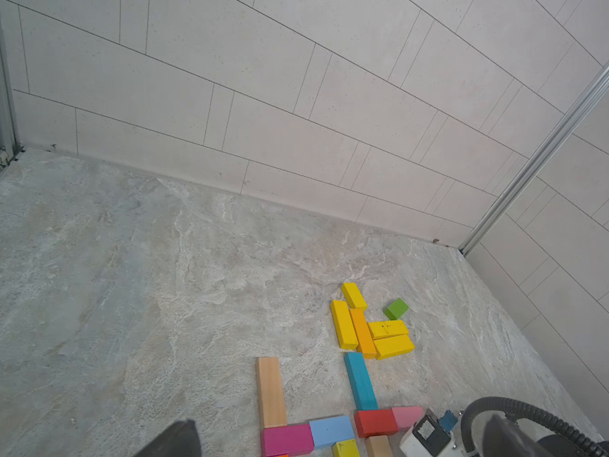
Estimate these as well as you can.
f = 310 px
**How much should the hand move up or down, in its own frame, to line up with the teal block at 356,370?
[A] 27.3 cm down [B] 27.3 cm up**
A

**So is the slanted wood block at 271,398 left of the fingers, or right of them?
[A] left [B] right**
A

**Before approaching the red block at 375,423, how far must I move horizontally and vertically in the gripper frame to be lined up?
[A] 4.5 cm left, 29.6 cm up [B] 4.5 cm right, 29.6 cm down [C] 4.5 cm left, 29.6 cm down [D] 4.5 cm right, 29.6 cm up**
B

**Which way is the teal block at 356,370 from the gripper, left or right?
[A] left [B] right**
B

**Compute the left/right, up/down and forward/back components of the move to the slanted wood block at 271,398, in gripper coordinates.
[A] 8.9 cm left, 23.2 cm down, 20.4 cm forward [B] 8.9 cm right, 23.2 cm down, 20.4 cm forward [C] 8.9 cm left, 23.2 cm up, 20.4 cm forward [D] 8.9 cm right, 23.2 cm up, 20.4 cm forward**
A

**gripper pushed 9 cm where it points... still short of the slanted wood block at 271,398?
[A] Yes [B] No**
A

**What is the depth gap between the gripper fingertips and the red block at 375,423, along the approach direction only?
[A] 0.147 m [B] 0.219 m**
B

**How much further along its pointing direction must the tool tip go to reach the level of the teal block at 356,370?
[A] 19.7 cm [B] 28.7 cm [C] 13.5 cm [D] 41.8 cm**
B

